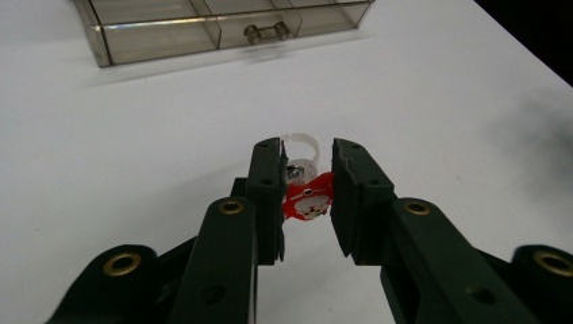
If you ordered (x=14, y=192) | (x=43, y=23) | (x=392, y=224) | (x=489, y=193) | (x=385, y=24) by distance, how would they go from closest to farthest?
(x=392, y=224), (x=14, y=192), (x=43, y=23), (x=489, y=193), (x=385, y=24)

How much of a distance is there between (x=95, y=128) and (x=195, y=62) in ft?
0.256

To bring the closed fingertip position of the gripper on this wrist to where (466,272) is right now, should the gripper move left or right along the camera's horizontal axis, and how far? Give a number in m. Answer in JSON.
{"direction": "right", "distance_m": 0.023}

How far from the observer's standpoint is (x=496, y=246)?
0.198 m

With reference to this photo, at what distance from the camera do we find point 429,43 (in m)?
0.311

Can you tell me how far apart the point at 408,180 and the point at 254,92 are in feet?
0.405

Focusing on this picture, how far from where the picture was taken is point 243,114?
19.1 cm

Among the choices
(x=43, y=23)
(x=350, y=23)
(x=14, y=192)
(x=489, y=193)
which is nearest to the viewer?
(x=14, y=192)

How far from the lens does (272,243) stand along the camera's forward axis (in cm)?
8.4

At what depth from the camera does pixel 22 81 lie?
0.160m

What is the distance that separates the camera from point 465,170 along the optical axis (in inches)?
8.94

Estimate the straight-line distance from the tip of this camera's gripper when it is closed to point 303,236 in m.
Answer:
0.060

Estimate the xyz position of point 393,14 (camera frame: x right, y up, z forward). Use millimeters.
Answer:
(120, 163, 321)

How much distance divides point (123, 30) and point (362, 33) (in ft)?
0.692

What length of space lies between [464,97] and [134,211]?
11.57 inches

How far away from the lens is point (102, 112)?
0.164m

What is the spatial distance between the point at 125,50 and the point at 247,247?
16.8cm

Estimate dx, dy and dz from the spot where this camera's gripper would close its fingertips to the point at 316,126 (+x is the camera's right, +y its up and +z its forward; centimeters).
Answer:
(1.1, 3.1, 9.2)

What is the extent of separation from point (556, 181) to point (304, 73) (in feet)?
0.791

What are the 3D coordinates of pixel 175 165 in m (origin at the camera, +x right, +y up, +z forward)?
(-0.061, -0.002, 0.161)

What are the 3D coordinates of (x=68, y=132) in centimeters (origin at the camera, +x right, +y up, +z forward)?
(-11.4, 1.5, 15.2)

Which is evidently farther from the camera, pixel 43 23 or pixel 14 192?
pixel 43 23

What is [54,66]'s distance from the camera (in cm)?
17.0

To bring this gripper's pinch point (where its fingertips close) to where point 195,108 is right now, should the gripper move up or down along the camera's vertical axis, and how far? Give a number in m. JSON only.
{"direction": "up", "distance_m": 0.040}

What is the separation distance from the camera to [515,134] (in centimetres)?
27.4

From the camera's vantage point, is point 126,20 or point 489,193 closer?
point 126,20
